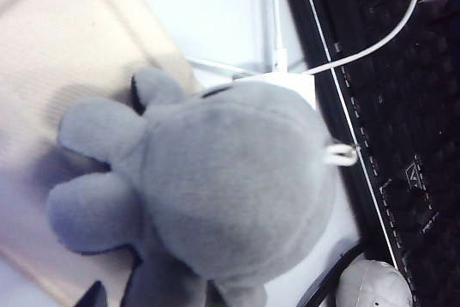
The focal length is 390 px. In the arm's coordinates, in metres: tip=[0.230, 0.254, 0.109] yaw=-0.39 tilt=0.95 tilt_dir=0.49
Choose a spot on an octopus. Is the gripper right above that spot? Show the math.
Octopus: pixel (228, 185)
Where the gripper would land: (148, 282)
Error right in the image ~ 0.008 m
Error up in the image ~ 0.024 m
Image right, in the arm's axes = (cos(yaw), sin(yaw)) = (cos(-0.39), sin(-0.39)) = (0.925, -0.380)
Image up, in the arm's axes = (-sin(yaw), cos(yaw)) = (0.380, 0.925)
Move = error right * image right + error up * image up = 0.008 * (0.925, -0.380) + 0.024 * (0.380, 0.925) = (0.017, 0.019) m
Goal = tip + move = (0.230, 0.254) + (0.017, 0.019) = (0.247, 0.273) m
Length of the move = sqrt(0.017**2 + 0.019**2) = 0.025 m
Lined up (within 0.02 m)? 0.025 >= 0.02, so no
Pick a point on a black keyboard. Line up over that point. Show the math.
Black keyboard: pixel (391, 57)
Where the gripper would land: (148, 282)
Error right in the image ~ 0.233 m
Error up in the image ~ 0.119 m
Image right, in the arm's axes = (cos(yaw), sin(yaw)) = (cos(-0.39), sin(-0.39)) = (0.925, -0.380)
Image up, in the arm's axes = (-sin(yaw), cos(yaw)) = (0.380, 0.925)
Move = error right * image right + error up * image up = 0.233 * (0.925, -0.380) + 0.119 * (0.380, 0.925) = (0.261, 0.022) m
Goal = tip + move = (0.230, 0.254) + (0.261, 0.022) = (0.491, 0.276) m
Length of the move = sqrt(0.261**2 + 0.022**2) = 0.262 m
Lined up to begin with (within 0.02 m)? 0.262 >= 0.02, so no
